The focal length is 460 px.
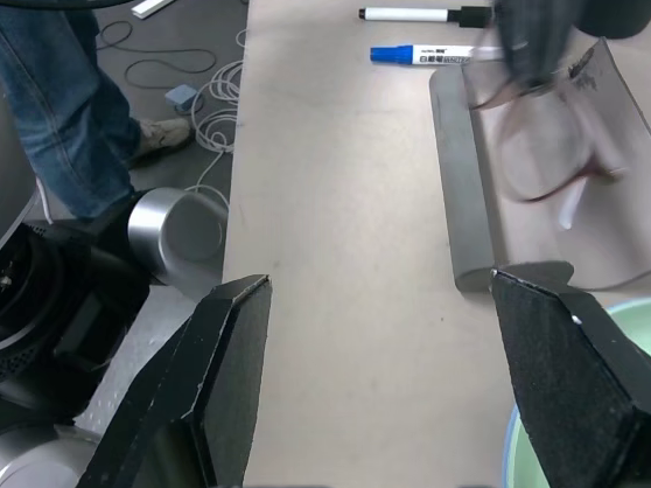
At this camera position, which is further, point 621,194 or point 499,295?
point 621,194

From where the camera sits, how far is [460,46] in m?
0.33

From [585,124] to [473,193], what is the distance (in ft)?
0.31

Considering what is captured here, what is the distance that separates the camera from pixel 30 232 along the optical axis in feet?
1.04

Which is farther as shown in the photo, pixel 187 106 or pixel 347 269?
pixel 187 106

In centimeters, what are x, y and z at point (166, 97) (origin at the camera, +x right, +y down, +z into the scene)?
(-47.2, -43.6, 136.9)

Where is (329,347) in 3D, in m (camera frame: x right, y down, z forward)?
(0.002, 0.053, 0.240)

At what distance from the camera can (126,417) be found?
0.06 m

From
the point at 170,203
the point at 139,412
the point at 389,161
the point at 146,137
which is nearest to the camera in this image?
the point at 139,412

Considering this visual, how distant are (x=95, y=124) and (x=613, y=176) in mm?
850

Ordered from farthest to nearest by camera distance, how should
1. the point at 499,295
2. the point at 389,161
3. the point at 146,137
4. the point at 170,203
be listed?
the point at 146,137 > the point at 170,203 > the point at 389,161 > the point at 499,295

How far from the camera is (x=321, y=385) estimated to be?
0.23 metres

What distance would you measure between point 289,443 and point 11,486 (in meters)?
0.23

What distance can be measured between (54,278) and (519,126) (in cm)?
33.4

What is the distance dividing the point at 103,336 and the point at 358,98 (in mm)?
257

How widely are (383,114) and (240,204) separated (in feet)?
0.38

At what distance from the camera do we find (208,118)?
4.389 feet

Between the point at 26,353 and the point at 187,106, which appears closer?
the point at 26,353

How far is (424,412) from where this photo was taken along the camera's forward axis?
222mm

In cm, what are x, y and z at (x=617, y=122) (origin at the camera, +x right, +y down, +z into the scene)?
(16.3, -6.8, 25.4)

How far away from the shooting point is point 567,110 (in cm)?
29.1

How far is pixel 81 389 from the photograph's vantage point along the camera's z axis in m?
0.35

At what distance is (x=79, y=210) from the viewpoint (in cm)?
91.1
